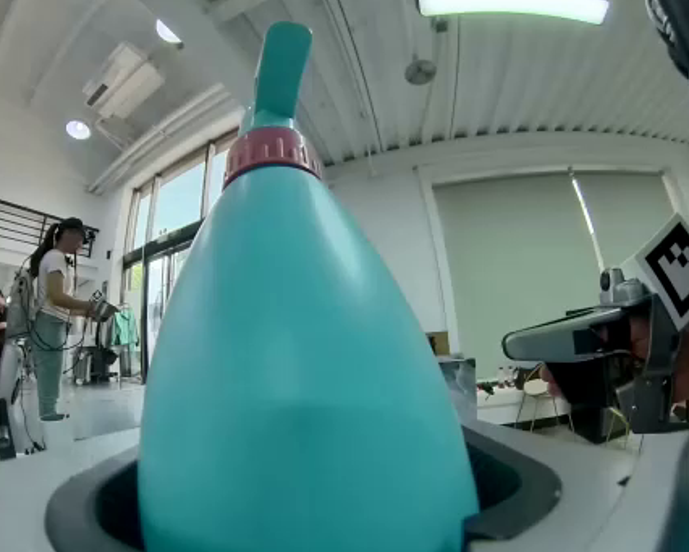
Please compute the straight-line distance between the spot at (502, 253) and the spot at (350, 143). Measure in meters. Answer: Approx. 1.87 metres
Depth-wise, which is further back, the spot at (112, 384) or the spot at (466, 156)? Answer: The spot at (112, 384)
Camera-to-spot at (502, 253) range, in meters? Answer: Approx. 2.28 metres
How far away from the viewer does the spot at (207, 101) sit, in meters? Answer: Approx. 3.38 metres
